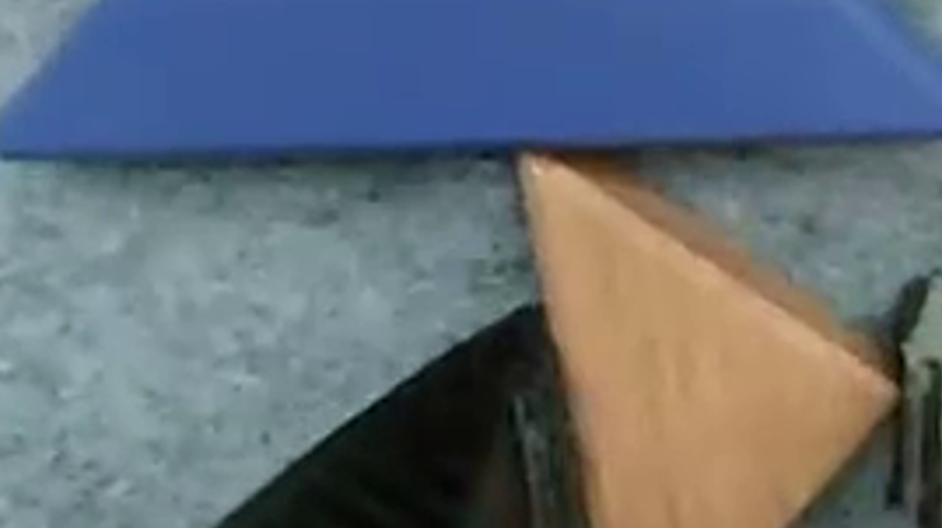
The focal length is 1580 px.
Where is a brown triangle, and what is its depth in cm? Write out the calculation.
Pixel: (695, 417)
Endpoints: (568, 424), (888, 362)
Size in pixels = √((888 - 568)² + (424 - 362)²) = 326 px
Physical size ≈ 2.3 cm
Depth = focal length · physical size / size in pixels = 1580 · 2.3 / 326 = 11.1 cm
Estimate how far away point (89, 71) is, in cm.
10.0
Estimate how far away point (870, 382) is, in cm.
11.1
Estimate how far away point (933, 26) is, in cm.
10.9
